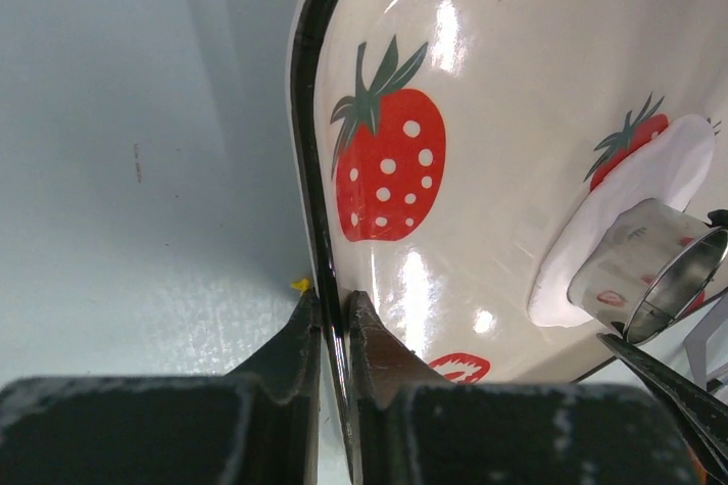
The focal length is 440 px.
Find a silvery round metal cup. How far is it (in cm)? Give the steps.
Location: (644, 275)
Endpoints: (608, 325), (687, 216)
Size in the image = √((687 − 608)² + (325 − 216)²) = 135 px
Actual size ≈ 6.1 cm
Distance = focal length × actual size ÷ size in the image = 440 × 6.1 ÷ 135 = 19.9 cm
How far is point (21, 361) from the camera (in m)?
0.11
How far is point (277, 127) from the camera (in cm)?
11.1
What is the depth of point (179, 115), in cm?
9.9
